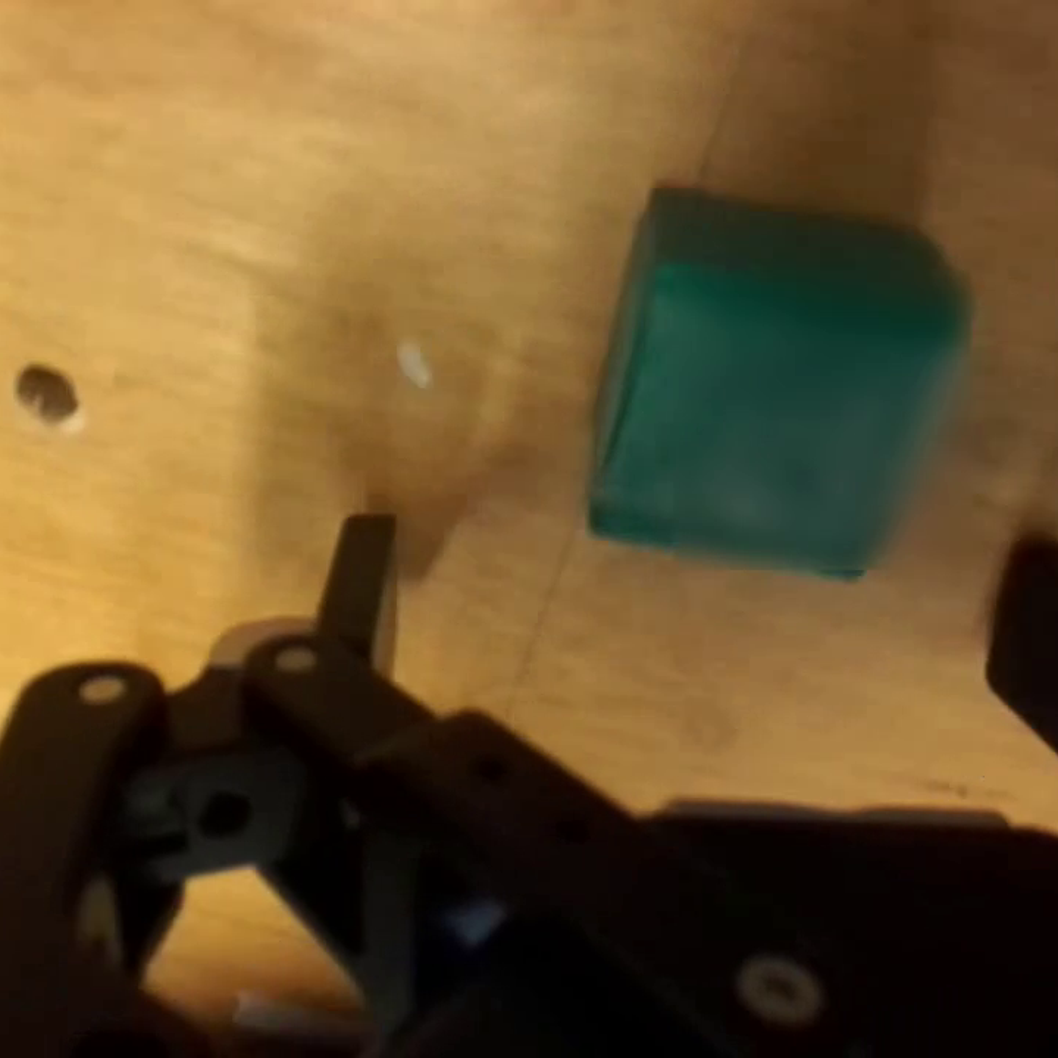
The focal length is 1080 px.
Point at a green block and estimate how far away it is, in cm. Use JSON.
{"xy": [775, 398], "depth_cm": 11.3}
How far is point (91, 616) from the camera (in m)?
0.169
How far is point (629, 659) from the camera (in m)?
0.165
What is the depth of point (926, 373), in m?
0.110
